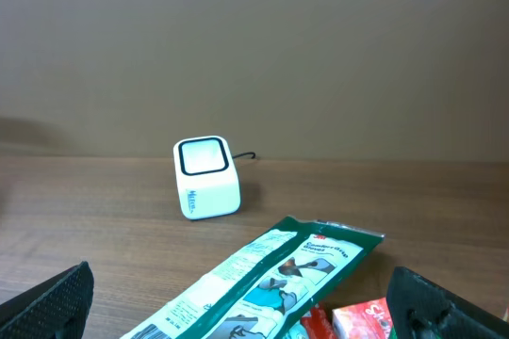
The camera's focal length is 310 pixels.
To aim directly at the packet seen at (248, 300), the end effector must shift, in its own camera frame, down.
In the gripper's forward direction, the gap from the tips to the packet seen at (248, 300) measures 127 millimeters.
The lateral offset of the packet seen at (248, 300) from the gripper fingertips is 6 millimeters to the right.
